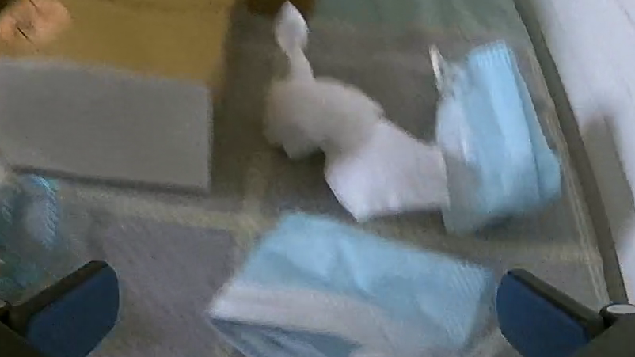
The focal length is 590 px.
Hit the blue face mask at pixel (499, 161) from its right side, as seen in the image: would it move toward the picture's middle? Return JSON. -> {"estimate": "yes"}
If the blue face mask were pushed directly toward the centre of the photo, which way would it move in the image, right or left? Return JSON. -> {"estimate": "left"}
